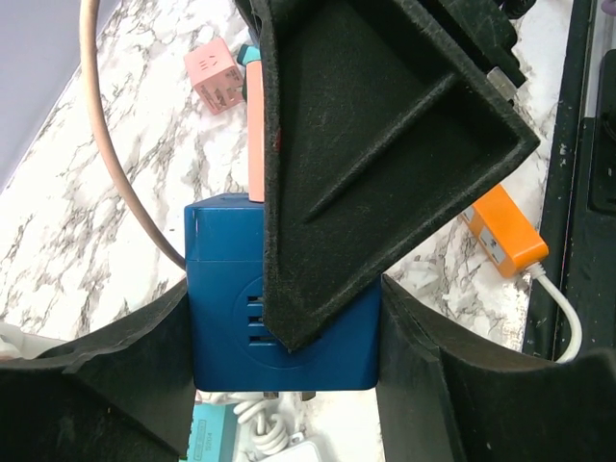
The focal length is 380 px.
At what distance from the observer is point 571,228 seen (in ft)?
1.21

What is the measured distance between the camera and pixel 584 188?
37.7 cm

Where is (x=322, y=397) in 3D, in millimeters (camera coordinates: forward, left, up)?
(359, -12, -154)

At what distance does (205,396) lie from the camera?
0.37 metres

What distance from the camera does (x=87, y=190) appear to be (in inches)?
20.50

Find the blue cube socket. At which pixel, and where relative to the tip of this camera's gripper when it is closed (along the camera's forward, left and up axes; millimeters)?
(227, 299), offset (-38, 18, 0)

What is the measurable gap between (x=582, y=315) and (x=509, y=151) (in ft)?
1.10

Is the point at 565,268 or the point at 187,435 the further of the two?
the point at 565,268

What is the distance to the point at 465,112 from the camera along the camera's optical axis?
0.09 meters

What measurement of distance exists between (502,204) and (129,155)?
47.5 centimetres

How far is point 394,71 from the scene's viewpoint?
0.291ft

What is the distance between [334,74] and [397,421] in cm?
9.0

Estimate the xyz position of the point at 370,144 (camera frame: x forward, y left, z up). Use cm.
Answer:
(9.3, -1.5, 2.2)

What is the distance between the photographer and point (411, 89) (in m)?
0.09

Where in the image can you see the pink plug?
[257, 144]

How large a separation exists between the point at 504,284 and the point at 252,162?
1.070ft

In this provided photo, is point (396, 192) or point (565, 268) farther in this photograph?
point (565, 268)

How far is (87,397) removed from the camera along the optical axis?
0.06 metres

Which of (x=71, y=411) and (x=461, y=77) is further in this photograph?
(x=461, y=77)
